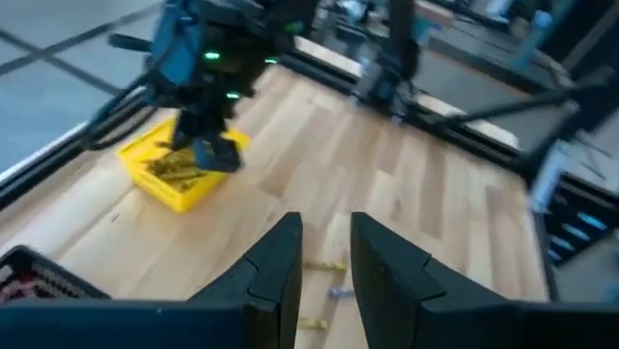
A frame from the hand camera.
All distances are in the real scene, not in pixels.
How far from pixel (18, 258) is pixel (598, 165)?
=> About 359.4 centimetres apart.
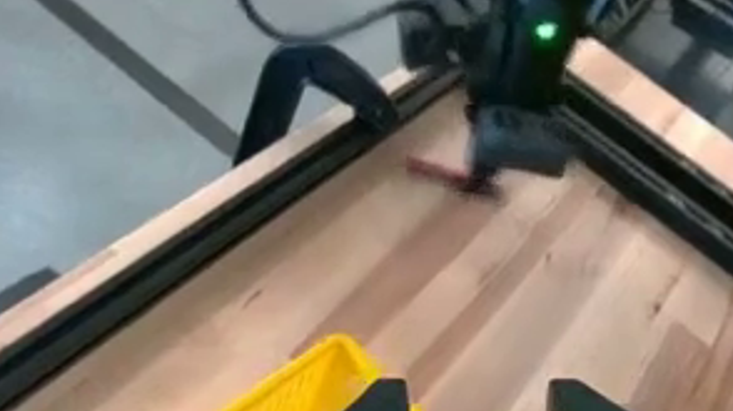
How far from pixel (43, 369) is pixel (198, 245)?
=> About 10.9 centimetres apart.
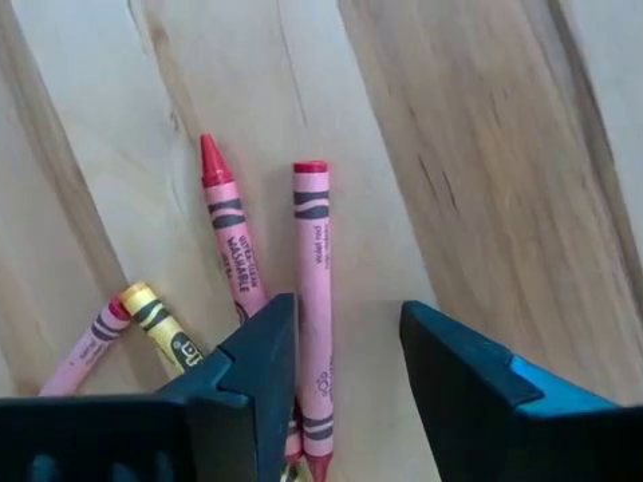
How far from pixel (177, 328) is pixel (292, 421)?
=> About 4.1 centimetres apart.
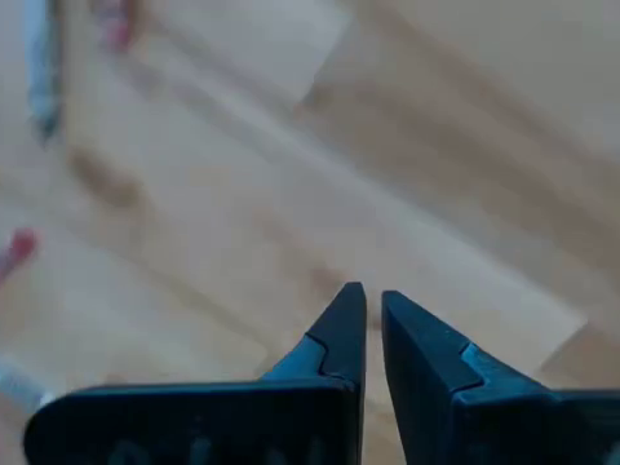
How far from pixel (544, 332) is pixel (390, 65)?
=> About 12.5 centimetres apart.
